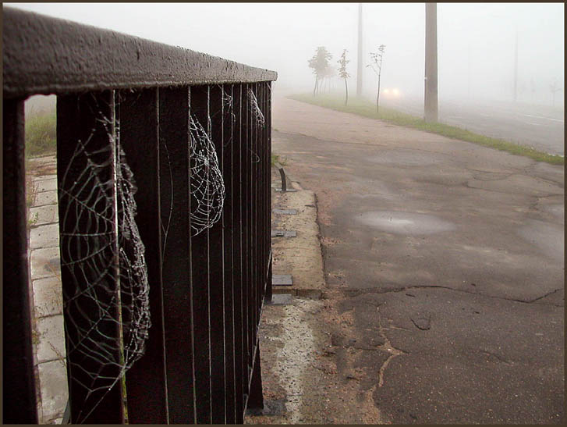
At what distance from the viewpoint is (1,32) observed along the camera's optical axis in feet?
1.31

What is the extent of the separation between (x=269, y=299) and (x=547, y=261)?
2875 millimetres

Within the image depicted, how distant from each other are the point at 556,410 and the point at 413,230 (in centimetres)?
347

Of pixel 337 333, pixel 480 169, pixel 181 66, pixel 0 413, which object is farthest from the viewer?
pixel 480 169

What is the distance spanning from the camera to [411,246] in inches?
230

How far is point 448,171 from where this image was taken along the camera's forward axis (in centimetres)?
1073

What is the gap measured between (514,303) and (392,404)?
6.00 ft

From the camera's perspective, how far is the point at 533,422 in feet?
9.77

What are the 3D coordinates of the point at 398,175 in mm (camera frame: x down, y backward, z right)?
(-618, -10133, 1855)

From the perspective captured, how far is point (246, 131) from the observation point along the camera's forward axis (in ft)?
6.93

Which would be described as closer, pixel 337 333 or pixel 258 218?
pixel 258 218

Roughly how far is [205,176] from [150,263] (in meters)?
0.45

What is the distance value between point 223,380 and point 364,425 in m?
1.57

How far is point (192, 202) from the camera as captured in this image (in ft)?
3.93

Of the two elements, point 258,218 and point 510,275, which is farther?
point 510,275

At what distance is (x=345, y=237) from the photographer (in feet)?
19.9

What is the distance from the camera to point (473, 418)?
9.73ft

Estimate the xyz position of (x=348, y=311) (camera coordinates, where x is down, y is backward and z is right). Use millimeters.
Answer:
(664, -4230, 437)

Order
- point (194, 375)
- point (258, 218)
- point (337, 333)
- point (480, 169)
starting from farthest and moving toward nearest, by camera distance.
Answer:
1. point (480, 169)
2. point (337, 333)
3. point (258, 218)
4. point (194, 375)

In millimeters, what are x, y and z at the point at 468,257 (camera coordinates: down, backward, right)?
(388, -5566, 1643)

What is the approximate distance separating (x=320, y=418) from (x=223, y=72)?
2011 millimetres

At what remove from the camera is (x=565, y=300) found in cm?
452

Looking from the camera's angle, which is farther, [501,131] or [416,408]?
[501,131]
